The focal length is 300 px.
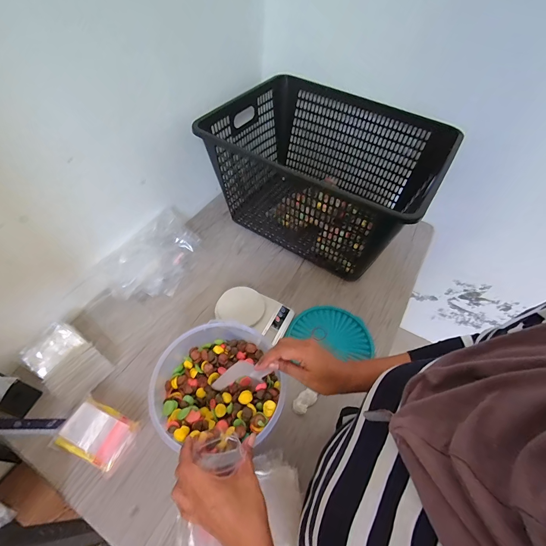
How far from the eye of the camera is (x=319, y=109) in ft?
2.933

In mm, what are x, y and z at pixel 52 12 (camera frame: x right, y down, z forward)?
(-620, -733, 833)

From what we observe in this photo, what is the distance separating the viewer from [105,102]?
1025 millimetres

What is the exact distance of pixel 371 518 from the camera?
0.735ft

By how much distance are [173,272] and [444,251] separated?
3.160 ft

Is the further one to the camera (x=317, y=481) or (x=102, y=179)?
(x=102, y=179)

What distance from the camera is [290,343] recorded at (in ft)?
1.479

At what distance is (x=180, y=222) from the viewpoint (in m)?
0.839

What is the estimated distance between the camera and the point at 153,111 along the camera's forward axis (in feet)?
3.529

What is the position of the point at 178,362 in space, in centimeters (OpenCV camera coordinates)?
(-18.1, 17.2, 56.9)

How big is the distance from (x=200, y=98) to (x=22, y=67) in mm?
525

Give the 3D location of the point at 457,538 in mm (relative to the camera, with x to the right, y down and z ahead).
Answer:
(107, 153, 172)

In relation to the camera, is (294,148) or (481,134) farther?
(294,148)

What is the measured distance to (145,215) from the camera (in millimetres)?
1246

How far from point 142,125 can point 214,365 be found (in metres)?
0.979

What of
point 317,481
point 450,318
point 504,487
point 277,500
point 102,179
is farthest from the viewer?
point 450,318

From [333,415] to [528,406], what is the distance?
47.1 cm

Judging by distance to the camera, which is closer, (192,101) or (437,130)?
(437,130)

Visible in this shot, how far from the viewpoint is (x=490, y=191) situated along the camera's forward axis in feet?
2.933

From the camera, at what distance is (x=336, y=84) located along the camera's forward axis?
905mm

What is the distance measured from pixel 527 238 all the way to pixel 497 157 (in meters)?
0.296

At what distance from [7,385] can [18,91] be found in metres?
0.912

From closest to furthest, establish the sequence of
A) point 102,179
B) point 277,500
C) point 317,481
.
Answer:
point 317,481 → point 277,500 → point 102,179
